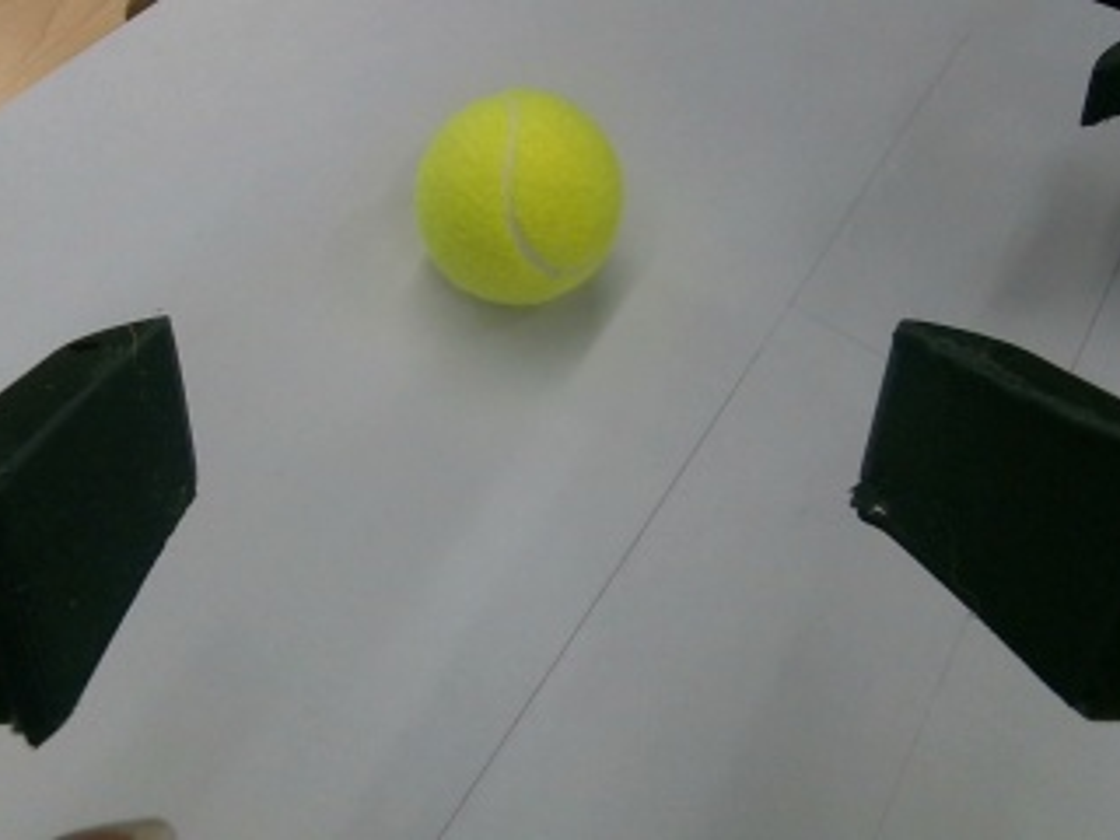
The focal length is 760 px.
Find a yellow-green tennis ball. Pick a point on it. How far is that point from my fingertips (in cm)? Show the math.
Where the fingertips would meet: at (513, 387), depth ≈ 10.8 cm
Yellow-green tennis ball: at (519, 169), depth ≈ 21.5 cm
Forward = object depth − fingertip depth = 21.5 − 10.8 = 10.7 cm
Right of the fingertips ≈ 0.7 cm
Down from the fingertips ≈ -6.6 cm
Distance = √(forward² + right² + down²) = √(10.7² + 0.7² + (-6.6)²) = 12.6 cm
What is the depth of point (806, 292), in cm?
27.6
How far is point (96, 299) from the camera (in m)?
0.262
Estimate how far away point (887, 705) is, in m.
0.212
